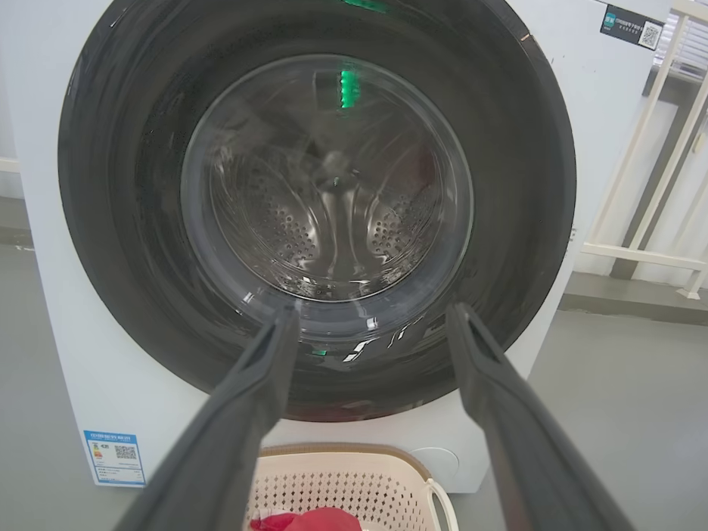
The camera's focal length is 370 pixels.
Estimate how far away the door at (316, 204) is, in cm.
35.3
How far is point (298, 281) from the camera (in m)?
0.466
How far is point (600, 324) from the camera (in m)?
1.410
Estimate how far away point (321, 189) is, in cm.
41.9
